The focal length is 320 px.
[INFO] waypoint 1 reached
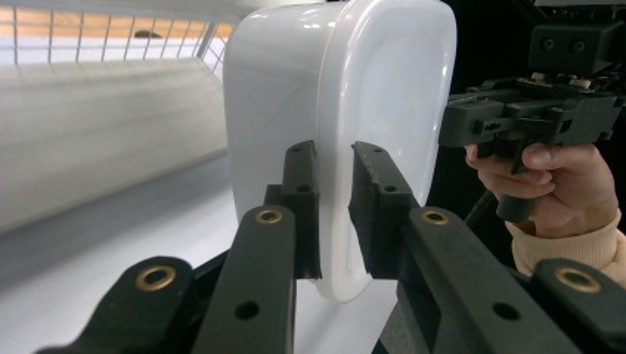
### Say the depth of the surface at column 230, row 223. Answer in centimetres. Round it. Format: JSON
{"estimate_cm": 35}

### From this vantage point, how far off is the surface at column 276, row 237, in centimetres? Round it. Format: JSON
{"estimate_cm": 7}

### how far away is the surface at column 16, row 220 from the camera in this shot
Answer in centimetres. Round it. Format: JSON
{"estimate_cm": 23}

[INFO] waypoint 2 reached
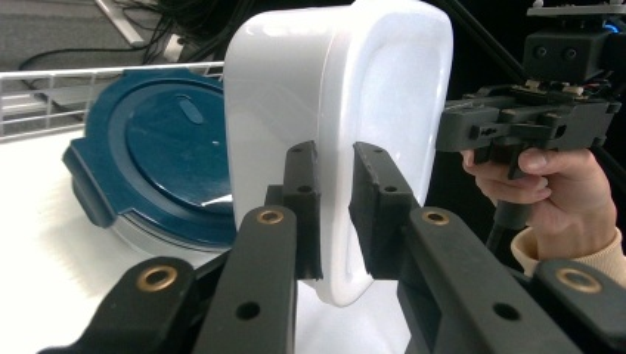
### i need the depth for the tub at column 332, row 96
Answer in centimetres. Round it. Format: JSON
{"estimate_cm": 11}

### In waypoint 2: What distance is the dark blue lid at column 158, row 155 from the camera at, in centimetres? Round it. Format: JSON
{"estimate_cm": 19}

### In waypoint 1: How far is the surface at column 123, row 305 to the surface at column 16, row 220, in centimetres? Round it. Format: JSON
{"estimate_cm": 26}

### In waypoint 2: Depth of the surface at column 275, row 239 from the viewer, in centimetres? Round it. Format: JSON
{"estimate_cm": 7}

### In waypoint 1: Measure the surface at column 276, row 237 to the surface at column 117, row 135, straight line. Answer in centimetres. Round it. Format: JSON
{"estimate_cm": 32}

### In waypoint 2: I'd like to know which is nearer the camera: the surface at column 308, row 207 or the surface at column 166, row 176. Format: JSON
{"estimate": "surface at column 308, row 207"}

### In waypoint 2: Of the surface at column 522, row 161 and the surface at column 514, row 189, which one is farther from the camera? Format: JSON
{"estimate": "surface at column 514, row 189"}

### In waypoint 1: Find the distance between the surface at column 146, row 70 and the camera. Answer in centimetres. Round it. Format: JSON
{"estimate_cm": 40}

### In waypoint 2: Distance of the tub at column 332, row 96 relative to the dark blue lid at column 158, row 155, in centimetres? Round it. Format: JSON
{"estimate_cm": 13}

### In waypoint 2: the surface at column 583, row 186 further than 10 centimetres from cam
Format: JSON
{"estimate": true}

